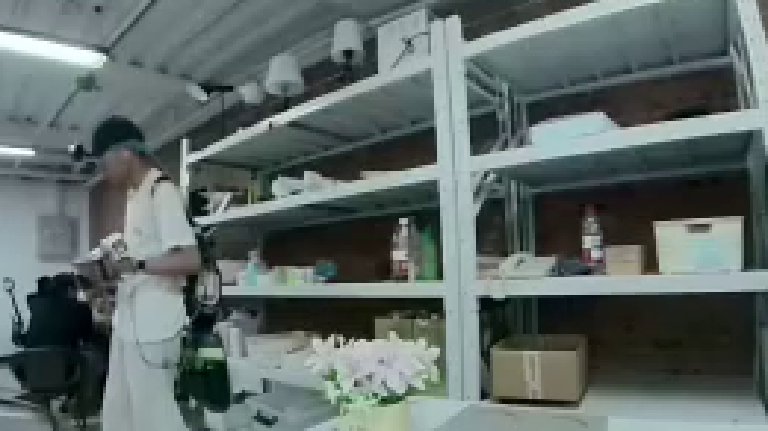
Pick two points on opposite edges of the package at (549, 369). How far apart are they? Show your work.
Actual span ~ 29.4 cm
Endpoints: (491, 369), (586, 369)
Span in pixels = 586 - 491 = 95 px
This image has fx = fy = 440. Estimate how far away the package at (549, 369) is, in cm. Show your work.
Distance = focal length * actual span / span in pixels = 440 * 29.4 / 95 = 136.2 cm
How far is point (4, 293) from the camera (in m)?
4.554
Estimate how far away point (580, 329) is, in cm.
184.9
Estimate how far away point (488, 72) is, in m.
1.808
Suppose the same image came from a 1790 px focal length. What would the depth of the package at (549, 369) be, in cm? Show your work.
Distance = focal length * actual span / span in pixels = 1790 * 29.4 / 95 = 554.0 cm
